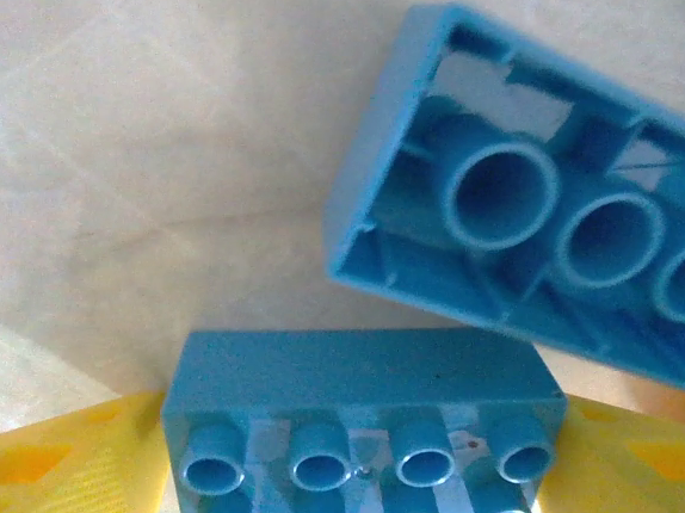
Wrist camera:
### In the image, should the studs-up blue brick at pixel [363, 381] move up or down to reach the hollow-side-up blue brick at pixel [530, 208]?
up

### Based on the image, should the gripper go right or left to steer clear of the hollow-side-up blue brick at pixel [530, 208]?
left

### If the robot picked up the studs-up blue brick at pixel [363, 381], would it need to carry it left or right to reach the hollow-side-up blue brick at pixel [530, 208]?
right

